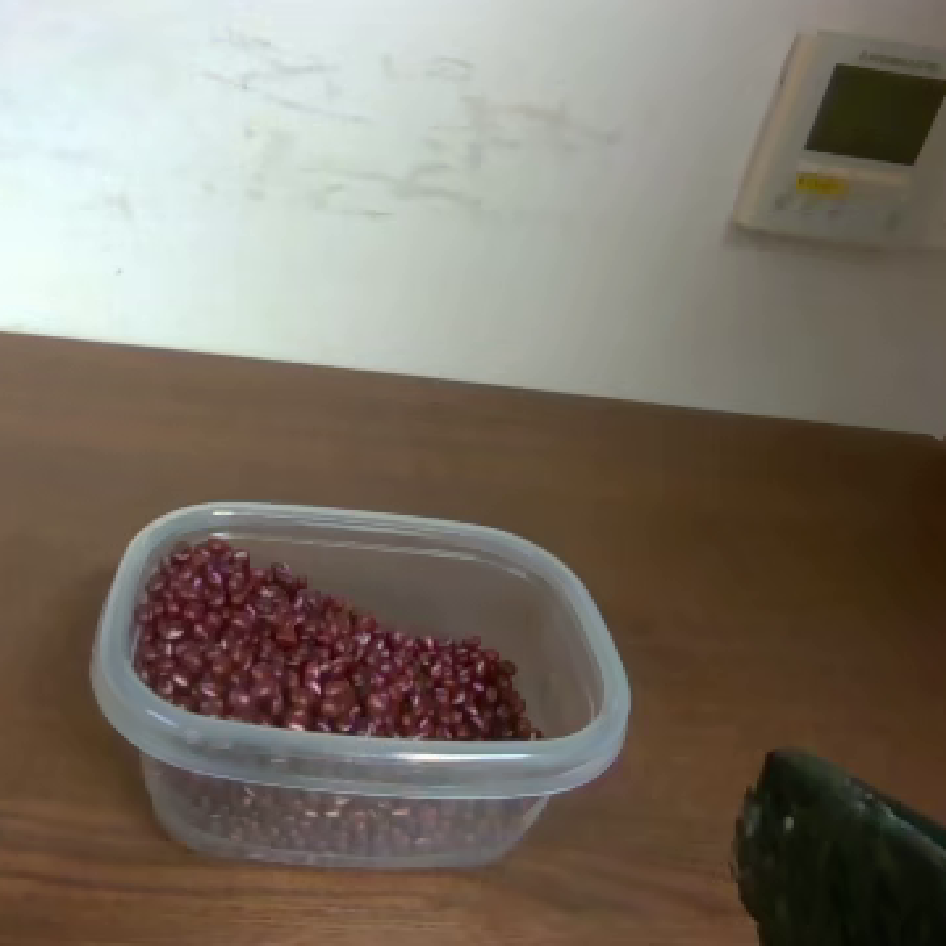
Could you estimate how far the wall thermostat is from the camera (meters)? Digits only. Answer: 0.574
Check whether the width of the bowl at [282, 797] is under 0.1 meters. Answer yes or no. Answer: No.
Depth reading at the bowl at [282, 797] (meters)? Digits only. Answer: 0.248
